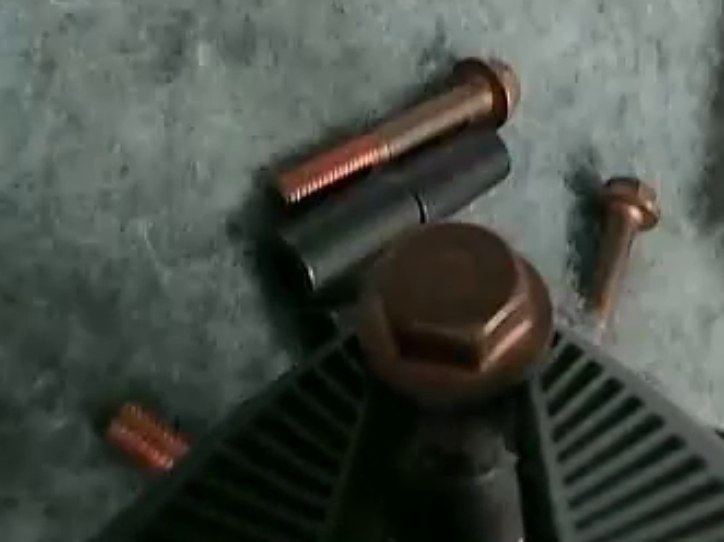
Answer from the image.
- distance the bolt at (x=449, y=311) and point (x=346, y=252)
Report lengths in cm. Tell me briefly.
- About 9.7 centimetres, straight-line.
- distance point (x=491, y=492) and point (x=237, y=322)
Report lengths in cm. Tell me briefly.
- About 9.3 centimetres, straight-line.
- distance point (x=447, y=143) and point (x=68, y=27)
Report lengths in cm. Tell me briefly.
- About 8.5 centimetres, straight-line.
